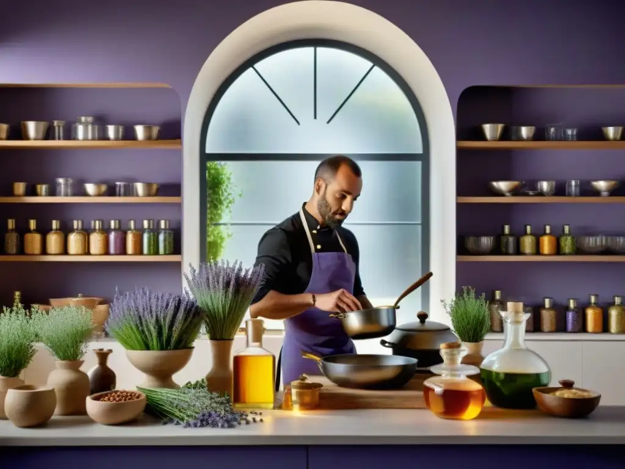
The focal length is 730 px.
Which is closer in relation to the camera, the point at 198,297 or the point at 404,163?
the point at 198,297

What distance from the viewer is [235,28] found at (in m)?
4.75

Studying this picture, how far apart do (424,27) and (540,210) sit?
4.99 feet

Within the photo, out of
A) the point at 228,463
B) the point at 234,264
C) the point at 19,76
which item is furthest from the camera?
the point at 19,76

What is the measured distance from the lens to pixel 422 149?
5328 millimetres

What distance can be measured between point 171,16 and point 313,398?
3.29 m

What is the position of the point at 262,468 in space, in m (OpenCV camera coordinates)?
(-0.14, 0.64, 1.99)

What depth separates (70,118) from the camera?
201 inches

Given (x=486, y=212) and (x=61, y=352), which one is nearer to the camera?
(x=61, y=352)

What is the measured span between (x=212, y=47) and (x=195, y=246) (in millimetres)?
1306

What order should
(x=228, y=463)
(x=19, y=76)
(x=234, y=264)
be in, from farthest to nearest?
(x=19, y=76), (x=234, y=264), (x=228, y=463)

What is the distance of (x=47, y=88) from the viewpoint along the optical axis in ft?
16.7

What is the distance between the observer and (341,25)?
4.98 metres

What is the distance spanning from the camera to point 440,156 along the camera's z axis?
5.13 meters

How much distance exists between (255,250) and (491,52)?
213 centimetres

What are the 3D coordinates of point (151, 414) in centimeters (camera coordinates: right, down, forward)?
(-49, 55, 221)

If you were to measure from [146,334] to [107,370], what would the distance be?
9.9 inches

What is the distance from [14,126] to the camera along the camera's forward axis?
5102mm

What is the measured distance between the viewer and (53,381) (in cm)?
219

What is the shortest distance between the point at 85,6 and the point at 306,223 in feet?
7.89

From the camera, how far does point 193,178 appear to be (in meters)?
4.98

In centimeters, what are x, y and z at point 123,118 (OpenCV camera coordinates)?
(-133, -81, 511)
